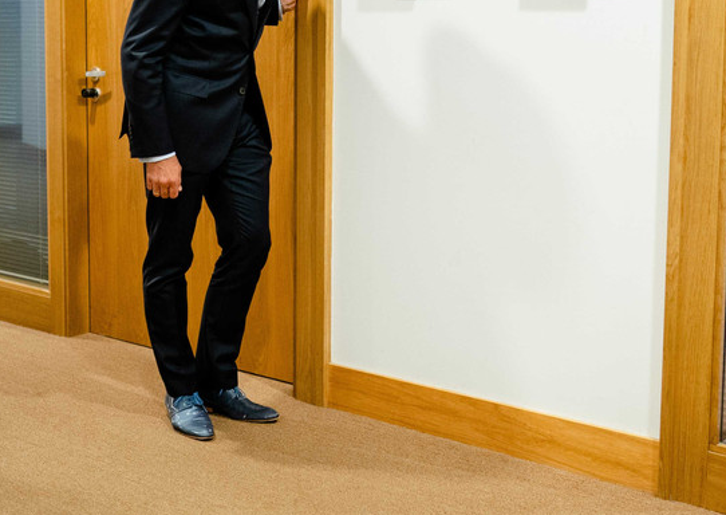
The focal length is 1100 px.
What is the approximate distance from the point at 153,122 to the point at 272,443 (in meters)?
0.93

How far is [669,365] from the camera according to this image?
2.64 meters

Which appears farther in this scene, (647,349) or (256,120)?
(256,120)

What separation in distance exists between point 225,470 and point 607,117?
4.30 feet

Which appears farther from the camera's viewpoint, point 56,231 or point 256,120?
point 56,231

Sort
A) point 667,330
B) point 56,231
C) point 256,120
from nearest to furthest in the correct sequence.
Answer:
point 667,330, point 256,120, point 56,231

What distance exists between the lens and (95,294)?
13.6 feet

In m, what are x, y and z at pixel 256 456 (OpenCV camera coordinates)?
(-0.28, 0.52, 2.96)

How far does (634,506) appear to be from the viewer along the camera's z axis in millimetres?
2660

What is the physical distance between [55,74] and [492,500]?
2.29 m

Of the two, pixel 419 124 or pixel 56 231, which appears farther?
pixel 56 231

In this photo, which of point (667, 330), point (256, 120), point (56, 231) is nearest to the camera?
point (667, 330)

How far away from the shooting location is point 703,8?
7.98 ft

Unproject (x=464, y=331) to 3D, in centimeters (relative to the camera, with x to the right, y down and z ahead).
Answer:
(28, 20, 304)

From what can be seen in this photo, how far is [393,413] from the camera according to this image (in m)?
3.22

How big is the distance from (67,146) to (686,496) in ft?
8.13

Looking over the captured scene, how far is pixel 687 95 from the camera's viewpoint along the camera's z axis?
2490 mm

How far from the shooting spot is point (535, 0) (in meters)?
2.74

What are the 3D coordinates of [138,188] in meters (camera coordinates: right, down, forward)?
(-0.79, -0.25, 3.91)

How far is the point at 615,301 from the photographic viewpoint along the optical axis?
8.98ft

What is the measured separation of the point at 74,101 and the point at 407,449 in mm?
1882

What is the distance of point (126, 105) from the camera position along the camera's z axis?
2977mm

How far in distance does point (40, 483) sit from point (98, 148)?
5.17 ft
